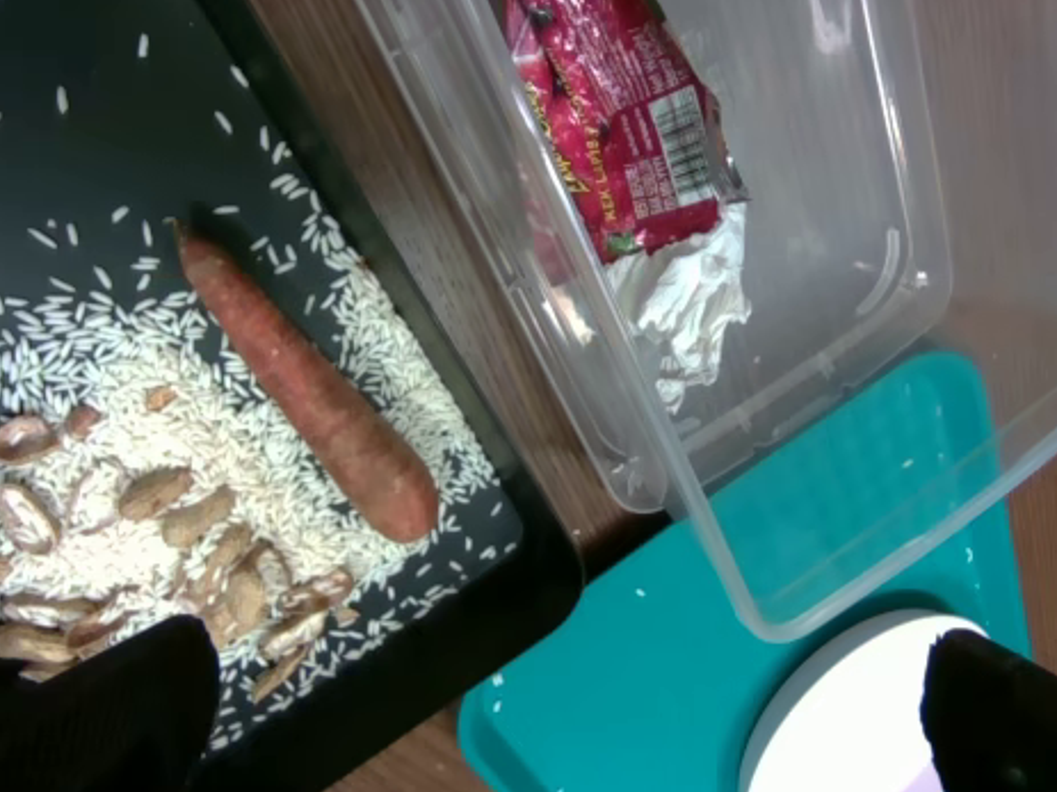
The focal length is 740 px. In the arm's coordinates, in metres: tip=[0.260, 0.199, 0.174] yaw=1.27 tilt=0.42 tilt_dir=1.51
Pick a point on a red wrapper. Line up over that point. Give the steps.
Red wrapper: at (617, 97)
Going straight down, the gripper lands at: (359, 319)
Error right in the image ≈ 0.075 m
Error up in the image ≈ 0.071 m
Image right, in the arm's axes = (cos(yaw), sin(yaw)) = (cos(1.27), sin(1.27)) = (0.296, 0.955)
Image up, in the arm's axes = (-sin(yaw), cos(yaw)) = (-0.955, 0.296)
Move = error right × image right + error up × image up = 0.075 × (0.296, 0.955) + 0.071 × (-0.955, 0.296) = (-0.046, 0.093) m
Target = tip + move = (0.260, 0.199) + (-0.046, 0.093) = (0.214, 0.292) m
Length of the move = √((-0.046)² + 0.093²) = 0.104 m
Lined up before moving (within 0.02 m)? 0.104 ≥ 0.02, so no
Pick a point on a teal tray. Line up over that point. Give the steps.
Teal tray: at (640, 649)
Going straight down, the gripper lands at: (359, 319)
Error right in the image ≈ 0.116 m
Error up in the image ≈ -0.174 m
Image right, in the arm's axes = (cos(yaw), sin(yaw)) = (cos(1.27), sin(1.27)) = (0.296, 0.955)
Image up, in the arm's axes = (-sin(yaw), cos(yaw)) = (-0.955, 0.296)
Move = error right × image right + error up × image up = 0.116 × (0.296, 0.955) + (-0.174) × (-0.955, 0.296) = (0.201, 0.059) m
Target = tip + move = (0.260, 0.199) + (0.201, 0.059) = (0.461, 0.258) m
Length of the move = √(0.201² + 0.059²) = 0.209 m
Lined up before moving (within 0.02 m)? 0.209 ≥ 0.02, so no
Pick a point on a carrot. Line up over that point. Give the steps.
Carrot: at (309, 382)
Going straight down, the gripper lands at: (359, 319)
Error right in the image ≈ -0.020 m
Error up in the image ≈ -0.014 m
Image right, in the arm's axes = (cos(yaw), sin(yaw)) = (cos(1.27), sin(1.27)) = (0.296, 0.955)
Image up, in the arm's axes = (-sin(yaw), cos(yaw)) = (-0.955, 0.296)
Move = error right × image right + error up × image up = -0.020 × (0.296, 0.955) + (-0.014) × (-0.955, 0.296) = (0.007, -0.023) m
Target = tip + move = (0.260, 0.199) + (0.007, -0.023) = (0.267, 0.176) m
Length of the move = √(0.007² + (-0.023)²) = 0.024 m
Lined up before moving (within 0.02 m)? 0.024 ≥ 0.02, so no
